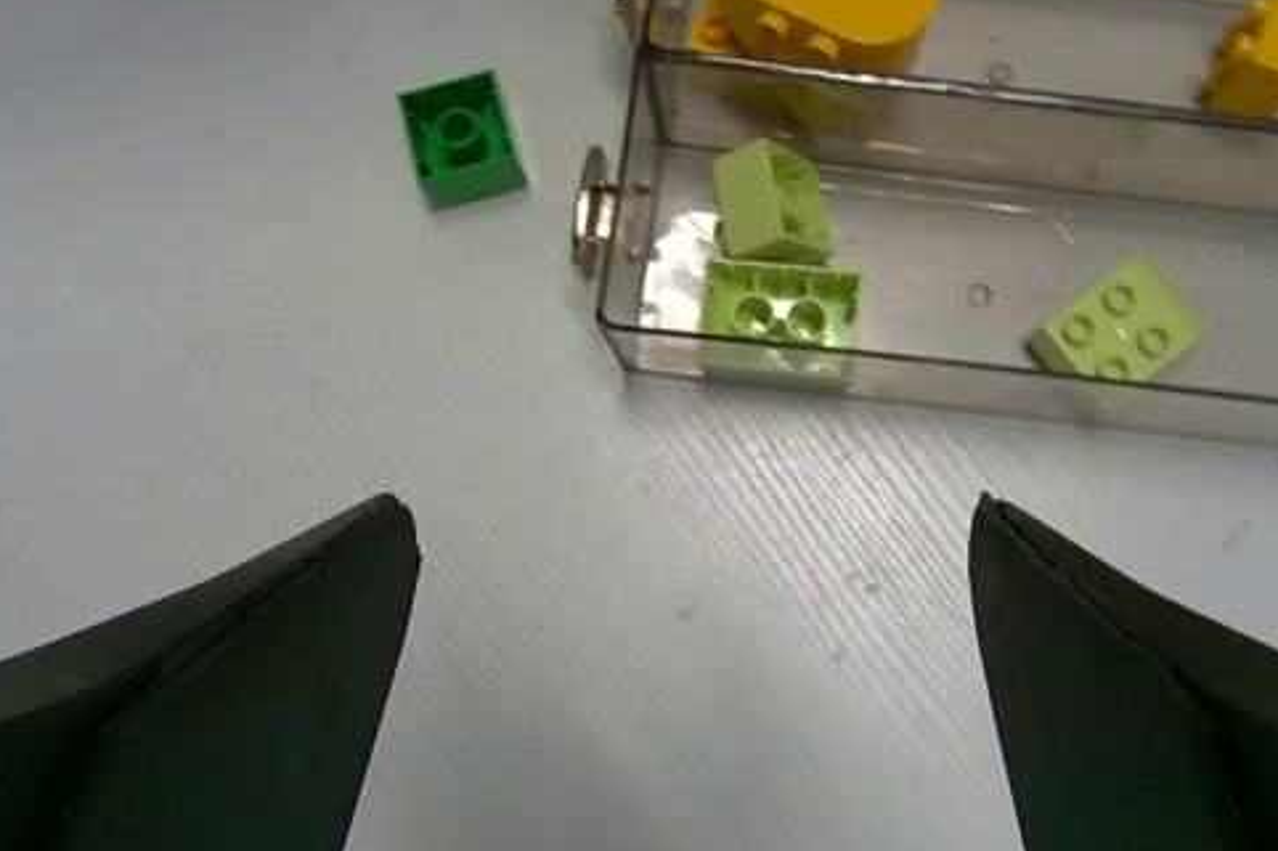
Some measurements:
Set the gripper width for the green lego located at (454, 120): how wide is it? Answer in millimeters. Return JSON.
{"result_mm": 33}
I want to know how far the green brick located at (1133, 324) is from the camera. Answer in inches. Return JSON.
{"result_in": 12.4}
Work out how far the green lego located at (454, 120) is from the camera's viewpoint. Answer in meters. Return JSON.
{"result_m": 0.330}
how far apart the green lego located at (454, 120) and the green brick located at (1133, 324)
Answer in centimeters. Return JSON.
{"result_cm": 22.1}
